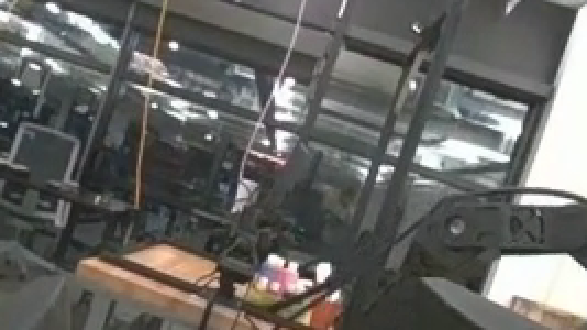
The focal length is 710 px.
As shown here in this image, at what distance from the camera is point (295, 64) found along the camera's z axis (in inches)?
190.89

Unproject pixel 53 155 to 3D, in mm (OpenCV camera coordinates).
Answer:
(-1501, -63, 4310)

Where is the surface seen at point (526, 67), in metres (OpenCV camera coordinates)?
(1.476, -0.626, 4.875)

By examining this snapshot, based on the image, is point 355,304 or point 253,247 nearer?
point 355,304

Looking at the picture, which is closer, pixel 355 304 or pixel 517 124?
pixel 355 304

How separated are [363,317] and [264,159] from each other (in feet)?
13.355

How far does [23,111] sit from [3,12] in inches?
28.82

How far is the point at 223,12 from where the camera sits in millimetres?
4872

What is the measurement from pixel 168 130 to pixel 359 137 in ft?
4.140

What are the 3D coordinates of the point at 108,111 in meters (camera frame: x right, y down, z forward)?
(-1.263, -0.367, 4.752)

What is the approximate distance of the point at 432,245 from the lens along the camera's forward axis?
0.628 m

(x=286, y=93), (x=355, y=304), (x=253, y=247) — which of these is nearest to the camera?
(x=355, y=304)

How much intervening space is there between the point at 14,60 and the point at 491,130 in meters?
3.228

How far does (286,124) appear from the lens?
4.750 meters

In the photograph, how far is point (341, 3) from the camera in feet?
16.123

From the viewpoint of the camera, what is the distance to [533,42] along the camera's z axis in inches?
192.49

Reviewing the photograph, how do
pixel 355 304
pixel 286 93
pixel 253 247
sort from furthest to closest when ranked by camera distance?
pixel 286 93 > pixel 253 247 > pixel 355 304

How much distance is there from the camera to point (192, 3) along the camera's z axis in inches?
191.68

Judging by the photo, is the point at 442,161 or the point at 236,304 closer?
the point at 236,304

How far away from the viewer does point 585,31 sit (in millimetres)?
4754

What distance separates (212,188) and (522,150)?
1999 mm

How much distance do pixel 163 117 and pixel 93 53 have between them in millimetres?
674

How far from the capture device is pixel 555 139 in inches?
184.29
